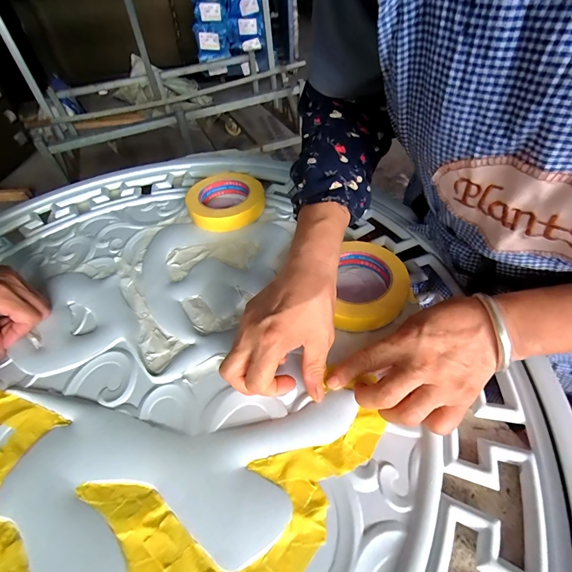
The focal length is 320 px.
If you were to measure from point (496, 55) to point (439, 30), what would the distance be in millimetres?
39

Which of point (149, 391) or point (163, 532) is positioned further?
point (149, 391)

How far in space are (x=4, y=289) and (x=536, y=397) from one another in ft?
1.709

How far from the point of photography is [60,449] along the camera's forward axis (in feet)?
0.914

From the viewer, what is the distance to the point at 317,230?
299mm

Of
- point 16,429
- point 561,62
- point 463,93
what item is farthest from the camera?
point 16,429

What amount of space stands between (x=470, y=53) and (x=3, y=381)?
0.489 m

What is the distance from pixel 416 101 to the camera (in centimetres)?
22.8

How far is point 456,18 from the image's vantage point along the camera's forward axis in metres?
0.176

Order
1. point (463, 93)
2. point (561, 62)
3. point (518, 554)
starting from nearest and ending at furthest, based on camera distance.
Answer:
1. point (561, 62)
2. point (463, 93)
3. point (518, 554)

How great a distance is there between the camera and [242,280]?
39.9 cm

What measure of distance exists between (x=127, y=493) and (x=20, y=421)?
5.40 inches

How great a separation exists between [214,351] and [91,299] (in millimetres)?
190

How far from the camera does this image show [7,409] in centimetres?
31.2

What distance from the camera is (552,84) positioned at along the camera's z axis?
0.514 ft

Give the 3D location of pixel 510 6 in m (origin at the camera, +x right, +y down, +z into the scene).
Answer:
(0.111, -0.139, 0.157)

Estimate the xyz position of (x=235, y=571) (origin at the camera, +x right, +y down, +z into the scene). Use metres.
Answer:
(-0.034, 0.197, 0.218)

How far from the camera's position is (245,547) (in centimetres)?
22.6

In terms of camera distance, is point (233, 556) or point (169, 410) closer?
point (233, 556)

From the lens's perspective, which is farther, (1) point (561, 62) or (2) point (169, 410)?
(2) point (169, 410)

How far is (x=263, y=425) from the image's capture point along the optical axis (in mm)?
283

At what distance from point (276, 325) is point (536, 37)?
0.230 m

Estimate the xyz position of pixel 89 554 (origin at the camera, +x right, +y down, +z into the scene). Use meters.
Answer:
(-0.142, 0.195, 0.230)
